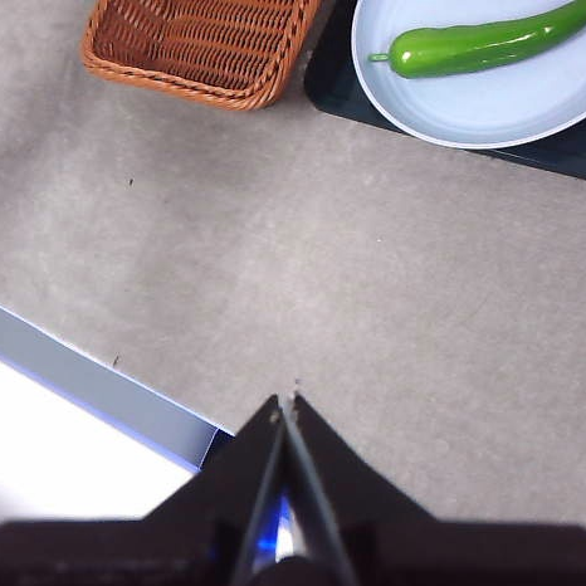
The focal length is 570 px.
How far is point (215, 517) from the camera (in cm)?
7.8
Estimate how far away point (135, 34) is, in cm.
48.6
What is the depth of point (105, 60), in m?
0.45
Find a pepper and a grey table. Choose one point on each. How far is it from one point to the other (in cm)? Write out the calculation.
Pepper: pixel (486, 47), depth ≈ 37.3 cm
Grey table: pixel (414, 289), depth ≈ 39.0 cm
Offset across the image ≈ 16.4 cm
Depth offset = 39.0 - 37.3 = 1.7 cm
Total distance = √(offset across the image² + depth offset²) = √(16.4² + 1.7²) = 16.5 cm
